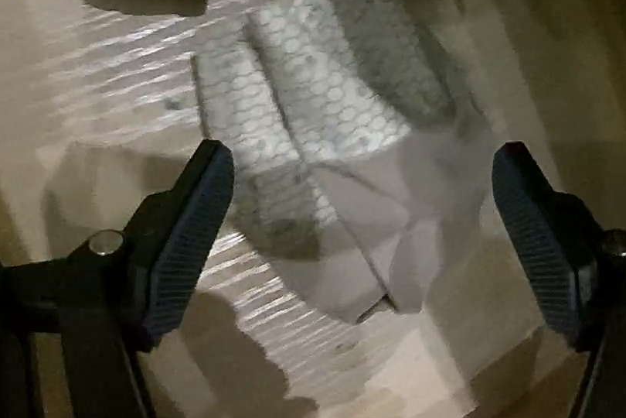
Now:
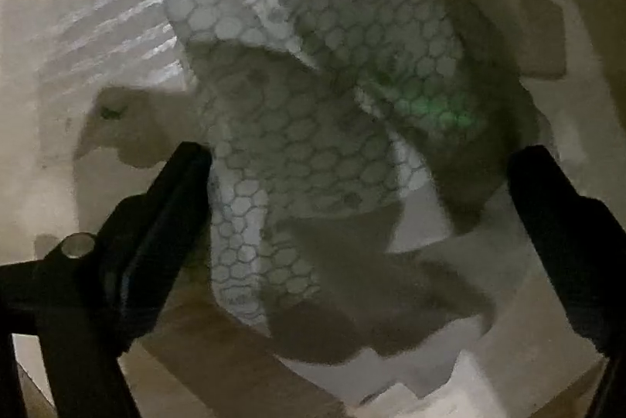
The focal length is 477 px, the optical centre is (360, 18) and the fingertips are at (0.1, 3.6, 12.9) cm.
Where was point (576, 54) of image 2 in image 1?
[513, 84]
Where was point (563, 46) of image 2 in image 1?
[503, 77]
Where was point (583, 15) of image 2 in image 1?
[519, 57]
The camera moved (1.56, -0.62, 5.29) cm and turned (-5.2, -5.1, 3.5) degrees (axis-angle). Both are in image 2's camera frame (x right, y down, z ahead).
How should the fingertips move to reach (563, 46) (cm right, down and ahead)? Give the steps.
In image 1: (503, 77)
Lens distortion: significant, but it mostly cancels in the depth
Without the rotation = (503, 77) rotated by (5.2, 5.1, -3.5) degrees = (552, 24)
Parallax in y = 24 - 46 = -22 px
Pixels from centre = 24 - 18 = 6 px
Depth = (focal length * move down - pixels from centre * move ahead) / parallax = (477 * (-0.62) - 6 * 5.29) / (-22) = (-295.74 - 31.74) / (-22) = -327.48 / (-22) = 14.9 cm
Right of the camera: about 6.8 cm
Down from the camera: about 0.9 cm
Offset = (right, down, depth) - fingertips = (6.8, 0.9, 14.9) - (0.1, 3.6, 12.9) = (6.7, -2.7, 2.0) cm
Between the fingers? no
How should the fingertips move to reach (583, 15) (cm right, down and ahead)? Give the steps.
In image 1: (519, 57)
Lens distortion: too large to triangulate
Estimated depth: about 14.4 cm
Right of the camera: about 7.3 cm
Down from the camera: about -0.1 cm
Offset = (right, down, depth) - fingertips = (7.3, -0.1, 14.4) - (0.1, 3.6, 12.9) = (7.2, -3.7, 1.5) cm
Between the fingers? no
